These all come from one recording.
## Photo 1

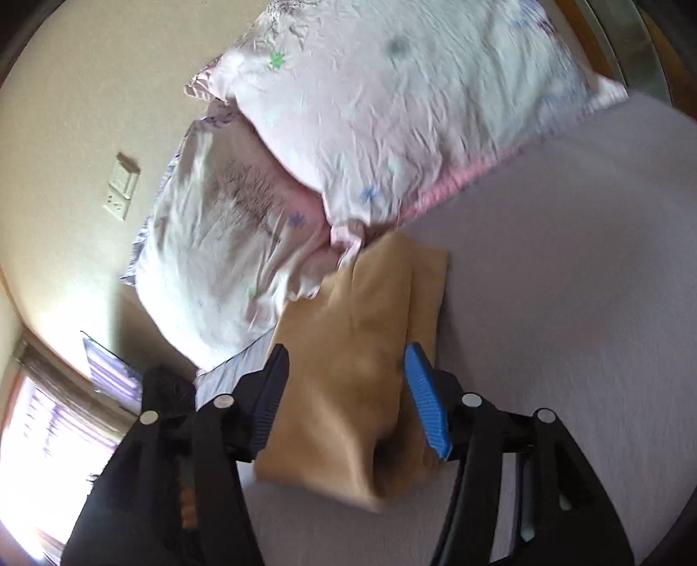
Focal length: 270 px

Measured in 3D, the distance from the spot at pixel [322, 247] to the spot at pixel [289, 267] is 5.7cm.
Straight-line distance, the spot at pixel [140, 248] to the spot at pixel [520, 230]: 69.6cm.
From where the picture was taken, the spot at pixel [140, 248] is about 48.3cm away.
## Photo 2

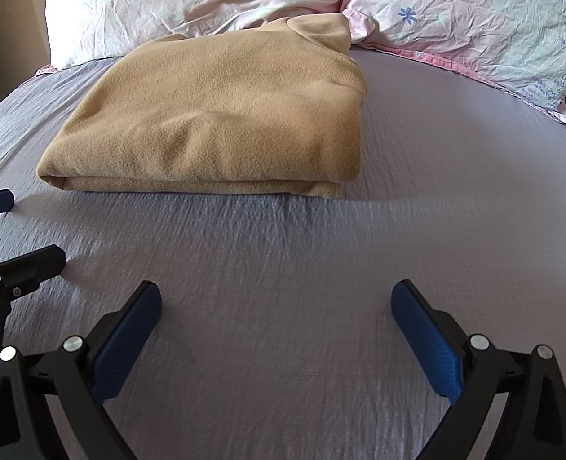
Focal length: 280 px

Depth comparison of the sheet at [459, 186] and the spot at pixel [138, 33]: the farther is the spot at pixel [138, 33].
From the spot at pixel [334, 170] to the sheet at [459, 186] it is 11.8cm.
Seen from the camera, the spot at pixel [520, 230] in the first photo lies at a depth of 20.5cm.
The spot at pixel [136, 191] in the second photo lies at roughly 15.0cm from the camera.
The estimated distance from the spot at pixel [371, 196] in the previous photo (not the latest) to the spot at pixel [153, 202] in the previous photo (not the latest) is 51.1cm.
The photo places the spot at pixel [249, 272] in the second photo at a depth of 12.7cm.
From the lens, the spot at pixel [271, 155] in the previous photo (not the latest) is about 34.8cm away.
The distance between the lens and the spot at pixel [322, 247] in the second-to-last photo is 39.8cm.
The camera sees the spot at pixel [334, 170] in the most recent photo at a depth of 10.9cm.
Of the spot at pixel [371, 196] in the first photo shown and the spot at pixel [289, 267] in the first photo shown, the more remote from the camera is the spot at pixel [289, 267] in the first photo shown.
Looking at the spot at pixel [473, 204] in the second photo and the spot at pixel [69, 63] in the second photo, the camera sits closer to the spot at pixel [473, 204] in the second photo.
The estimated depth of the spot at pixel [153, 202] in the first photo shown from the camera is 48.1cm.
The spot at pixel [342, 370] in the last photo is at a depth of 10.2cm.
